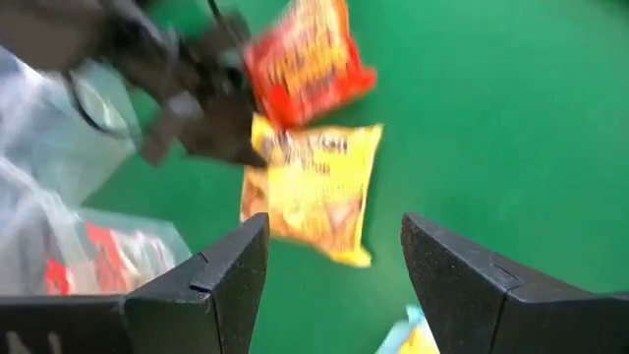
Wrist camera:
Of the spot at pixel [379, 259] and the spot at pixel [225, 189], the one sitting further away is the spot at pixel [225, 189].
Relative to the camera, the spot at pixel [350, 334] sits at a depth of 29 centimetres.
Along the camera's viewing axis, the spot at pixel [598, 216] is 22 centimetres out.
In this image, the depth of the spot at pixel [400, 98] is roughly 31 centimetres.
